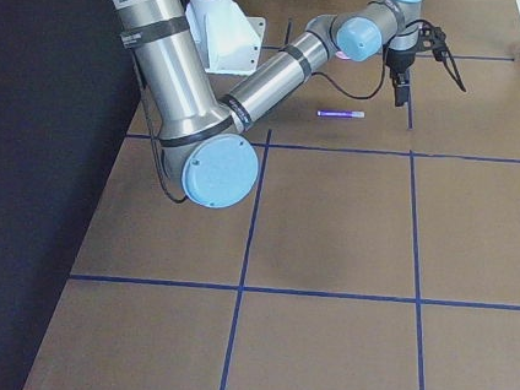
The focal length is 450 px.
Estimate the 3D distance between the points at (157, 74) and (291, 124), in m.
0.680
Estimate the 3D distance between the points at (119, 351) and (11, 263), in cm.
30.9
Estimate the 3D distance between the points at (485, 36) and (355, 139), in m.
0.632
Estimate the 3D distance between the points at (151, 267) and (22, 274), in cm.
28.1
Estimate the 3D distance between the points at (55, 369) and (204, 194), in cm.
59.3
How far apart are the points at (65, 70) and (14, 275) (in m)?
0.487
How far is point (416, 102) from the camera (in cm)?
134.9
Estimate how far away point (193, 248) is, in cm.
108.0
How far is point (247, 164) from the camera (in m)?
0.693
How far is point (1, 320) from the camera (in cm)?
97.0
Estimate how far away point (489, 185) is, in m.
1.184
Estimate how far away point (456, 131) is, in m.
1.287
